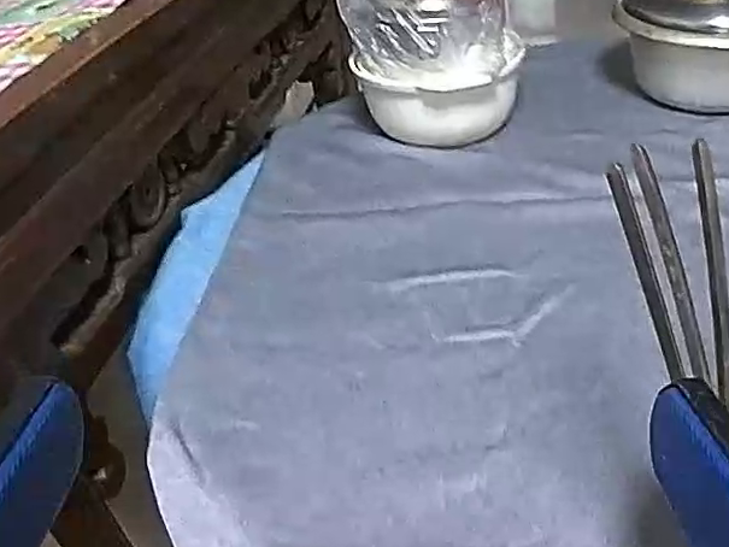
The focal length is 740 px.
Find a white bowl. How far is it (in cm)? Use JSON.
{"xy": [424, 117], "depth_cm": 71.9}
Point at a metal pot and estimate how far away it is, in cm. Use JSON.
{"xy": [706, 35], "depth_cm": 67.8}
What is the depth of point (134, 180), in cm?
60.4
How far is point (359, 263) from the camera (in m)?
0.589
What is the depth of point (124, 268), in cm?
58.6
